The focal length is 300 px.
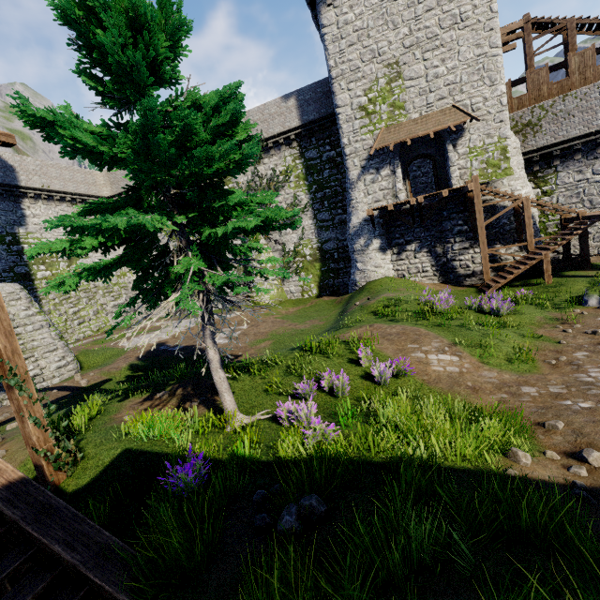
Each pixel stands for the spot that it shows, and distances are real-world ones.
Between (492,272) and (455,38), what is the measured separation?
45.9ft

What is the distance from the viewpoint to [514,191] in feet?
59.7

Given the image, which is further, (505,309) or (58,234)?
(58,234)

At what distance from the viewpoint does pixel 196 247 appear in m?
6.51

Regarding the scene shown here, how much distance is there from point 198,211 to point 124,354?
49.6ft

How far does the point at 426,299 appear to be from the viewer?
46.3 feet

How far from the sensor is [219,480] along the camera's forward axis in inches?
167

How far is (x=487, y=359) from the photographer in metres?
8.71

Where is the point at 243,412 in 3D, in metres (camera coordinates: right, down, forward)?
(-1.52, 3.00, 8.03)

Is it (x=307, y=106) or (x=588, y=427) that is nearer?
(x=588, y=427)

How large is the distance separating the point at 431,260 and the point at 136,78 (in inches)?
755

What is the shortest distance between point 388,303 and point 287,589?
44.0ft

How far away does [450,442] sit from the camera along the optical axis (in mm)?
4953

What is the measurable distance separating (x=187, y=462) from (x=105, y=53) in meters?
7.59

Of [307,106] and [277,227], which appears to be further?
[307,106]

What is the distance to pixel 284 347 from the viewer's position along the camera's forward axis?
595 inches

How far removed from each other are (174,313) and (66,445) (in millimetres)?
3122

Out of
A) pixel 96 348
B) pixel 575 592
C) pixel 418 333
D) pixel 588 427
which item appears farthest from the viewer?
pixel 96 348

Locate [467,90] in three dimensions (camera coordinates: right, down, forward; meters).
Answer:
(10.02, -12.55, 17.97)

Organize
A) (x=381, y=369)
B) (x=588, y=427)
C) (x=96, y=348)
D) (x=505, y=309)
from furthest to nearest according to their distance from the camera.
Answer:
(x=96, y=348)
(x=505, y=309)
(x=381, y=369)
(x=588, y=427)

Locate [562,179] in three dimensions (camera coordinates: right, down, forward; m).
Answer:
(16.64, -7.65, 19.05)

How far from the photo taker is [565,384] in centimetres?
709

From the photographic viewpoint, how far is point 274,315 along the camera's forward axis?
75.8ft
